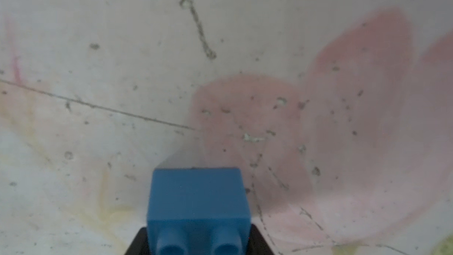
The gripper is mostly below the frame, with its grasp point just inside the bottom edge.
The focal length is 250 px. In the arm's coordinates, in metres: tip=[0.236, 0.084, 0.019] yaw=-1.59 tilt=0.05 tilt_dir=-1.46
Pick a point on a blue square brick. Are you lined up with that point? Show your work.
Blue square brick: pixel (199, 210)
Spot straight below the gripper: (196, 241)
Gap right in the image ≈ 0.001 m
Gap up in the image ≈ 0.025 m
Image right, in the arm's axes = (cos(yaw), sin(yaw)) = (cos(-1.59), sin(-1.59)) = (-0.019, -1.000)
Image up, in the arm's axes = (-sin(yaw), cos(yaw)) = (1.000, -0.019)
Move = gap right × image right + gap up × image up = 0.001 × (-0.019, -1.000) + 0.025 × (1.000, -0.019) = (0.025, -0.001) m
Target = tip + move = (0.236, 0.084) + (0.025, -0.001) = (0.261, 0.083) m
Length of the move = √(0.025² + (-0.001)²) = 0.025 m
Lined up (within 0.02 m)? 0.025 ≥ 0.02, so no
